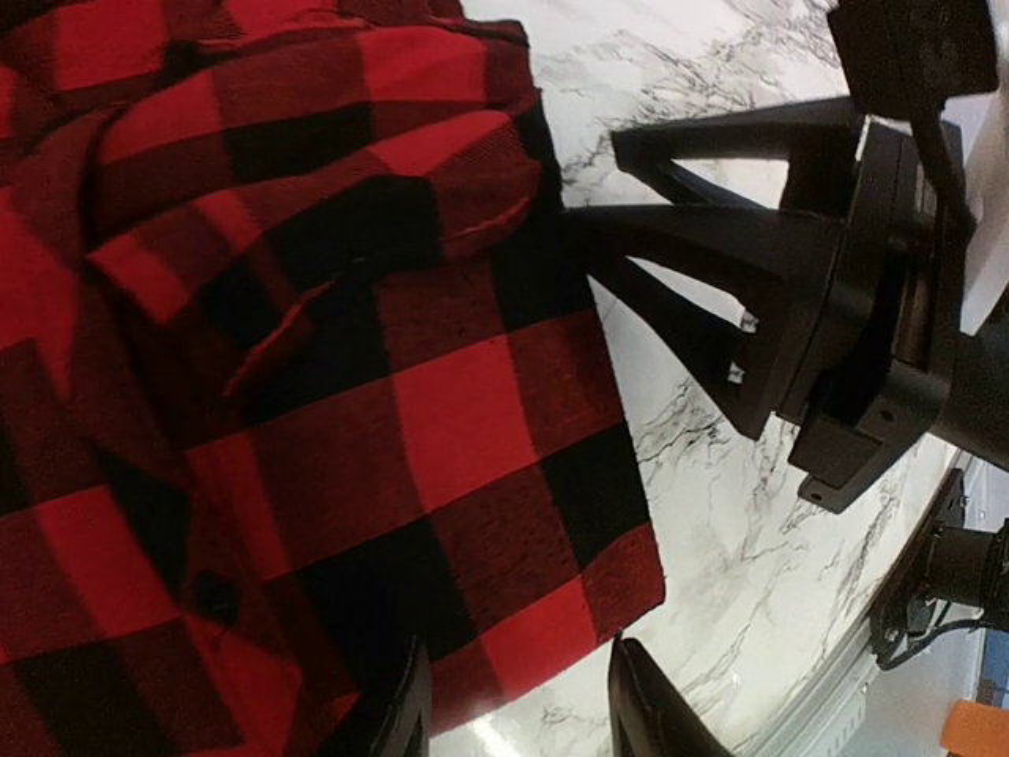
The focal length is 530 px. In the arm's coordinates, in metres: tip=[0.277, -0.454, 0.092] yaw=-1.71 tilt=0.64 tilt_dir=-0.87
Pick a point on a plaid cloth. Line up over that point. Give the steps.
Plaid cloth: pixel (312, 429)
Spot straight below the gripper: (431, 582)
Gap right in the picture ≈ -0.032 m
Gap up in the picture ≈ 0.045 m
Picture right, in the arm's axes = (cos(yaw), sin(yaw)) = (cos(-1.71), sin(-1.71)) = (-0.139, -0.990)
Picture up, in the arm's axes = (-sin(yaw), cos(yaw)) = (0.990, -0.139)
Move = gap right * picture right + gap up * picture up = -0.032 * (-0.139, -0.990) + 0.045 * (0.990, -0.139) = (0.049, 0.025) m
New position = tip + move = (0.277, -0.454) + (0.049, 0.025) = (0.326, -0.429) m
Length of the move = sqrt(0.049^2 + 0.025^2) = 0.055 m
Already lined up (within 0.02 m)? 0.055 >= 0.02, so no
